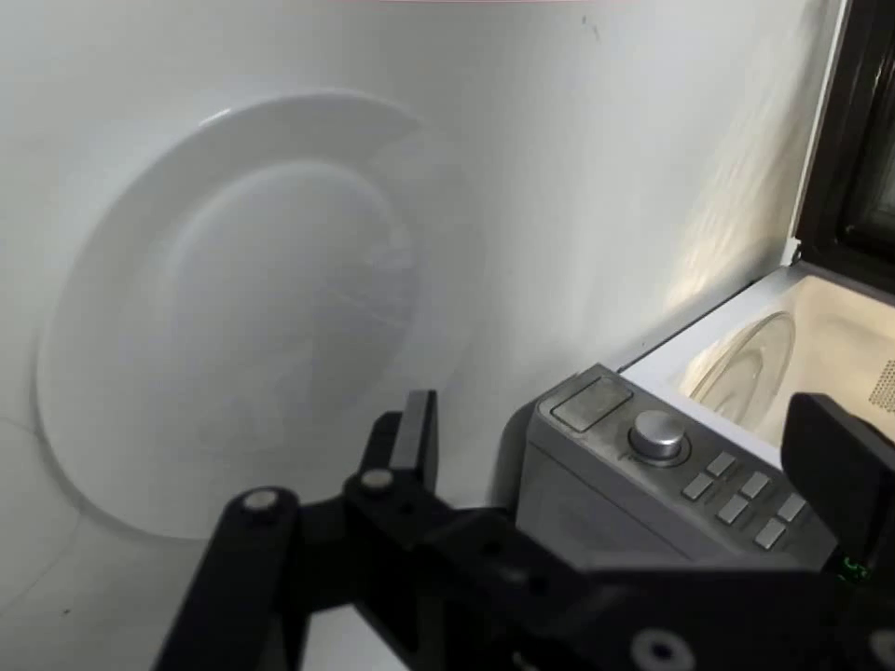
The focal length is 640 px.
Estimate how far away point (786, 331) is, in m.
0.659
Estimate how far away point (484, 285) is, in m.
0.351
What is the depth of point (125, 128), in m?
0.192
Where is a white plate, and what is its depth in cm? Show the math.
Position in the image: (265, 306)
Edges: (82, 492), (433, 135)
Apparent size = sqrt((433 - 82)^2 + (492 - 135)^2) = 501 px
Actual size: about 19.6 cm
Depth = focal length * actual size / apparent size = 640 * 19.6 / 501 = 25.0 cm
